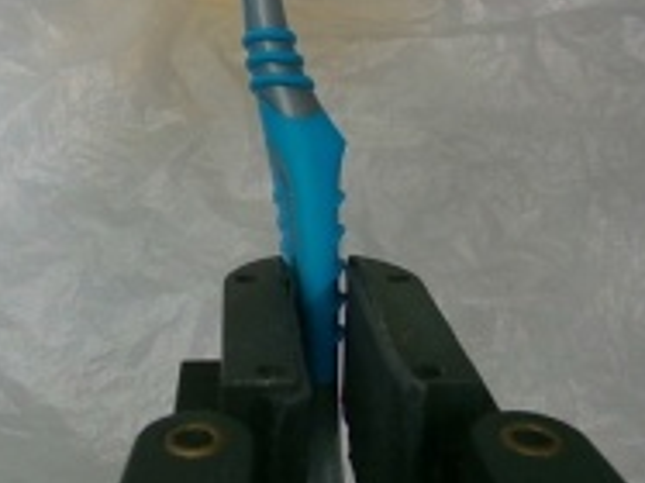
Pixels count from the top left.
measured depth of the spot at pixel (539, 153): 20.2cm
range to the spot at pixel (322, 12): 22.1cm
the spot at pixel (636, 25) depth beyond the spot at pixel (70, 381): 4.0cm
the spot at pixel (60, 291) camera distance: 18.2cm
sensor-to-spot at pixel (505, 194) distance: 19.8cm
